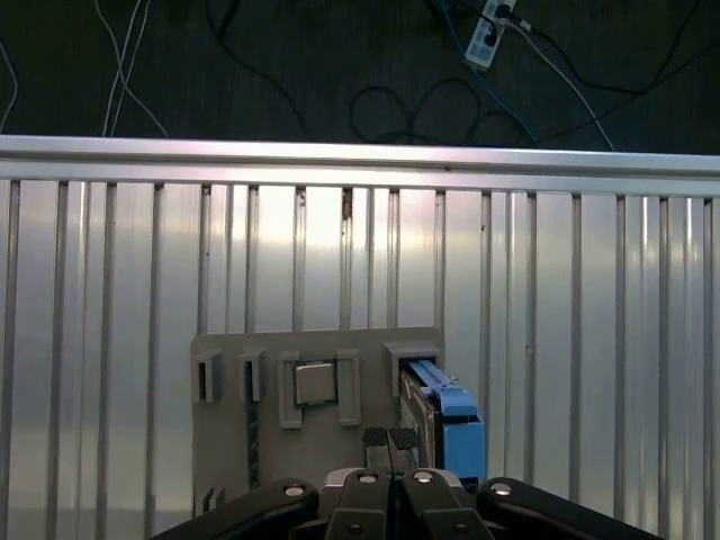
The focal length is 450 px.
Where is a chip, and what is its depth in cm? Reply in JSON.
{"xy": [316, 384], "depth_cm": 35.7}
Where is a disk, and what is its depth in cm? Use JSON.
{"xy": [446, 414], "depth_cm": 21.3}
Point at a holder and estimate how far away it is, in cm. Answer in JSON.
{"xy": [236, 450], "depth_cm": 36.2}
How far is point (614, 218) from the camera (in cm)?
38.7
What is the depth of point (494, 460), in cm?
37.7
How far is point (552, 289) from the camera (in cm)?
38.4
